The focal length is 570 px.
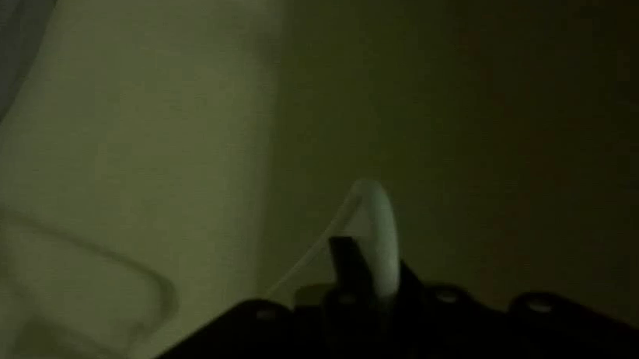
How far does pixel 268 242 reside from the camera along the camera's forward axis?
749mm

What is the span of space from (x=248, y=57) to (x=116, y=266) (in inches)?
14.08

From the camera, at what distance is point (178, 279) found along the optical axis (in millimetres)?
696

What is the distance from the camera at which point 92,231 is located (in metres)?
0.68

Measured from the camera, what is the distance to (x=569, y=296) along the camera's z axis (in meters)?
0.86

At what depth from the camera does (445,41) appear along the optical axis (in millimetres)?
965

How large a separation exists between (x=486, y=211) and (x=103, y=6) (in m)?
0.63

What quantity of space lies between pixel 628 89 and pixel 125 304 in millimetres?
909

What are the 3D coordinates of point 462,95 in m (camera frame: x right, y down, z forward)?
(0.224, -0.131, 0.936)

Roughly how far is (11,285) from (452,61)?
2.385 feet

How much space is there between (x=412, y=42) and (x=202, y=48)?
341 millimetres

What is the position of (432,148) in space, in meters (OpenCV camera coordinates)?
(0.168, -0.047, 0.883)

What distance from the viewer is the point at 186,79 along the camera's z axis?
79.1 centimetres

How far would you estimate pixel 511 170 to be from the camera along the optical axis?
91.3 centimetres

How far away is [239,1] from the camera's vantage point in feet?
2.84

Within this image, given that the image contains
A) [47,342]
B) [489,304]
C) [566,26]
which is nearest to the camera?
[47,342]

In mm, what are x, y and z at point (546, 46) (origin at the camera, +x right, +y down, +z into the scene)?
(384, -227, 1033)

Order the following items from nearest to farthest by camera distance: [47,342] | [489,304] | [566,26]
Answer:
[47,342] < [489,304] < [566,26]

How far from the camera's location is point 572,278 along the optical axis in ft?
2.87

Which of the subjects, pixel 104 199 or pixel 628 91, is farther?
pixel 628 91

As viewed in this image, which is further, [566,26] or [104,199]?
[566,26]

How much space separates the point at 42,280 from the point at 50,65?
286 mm
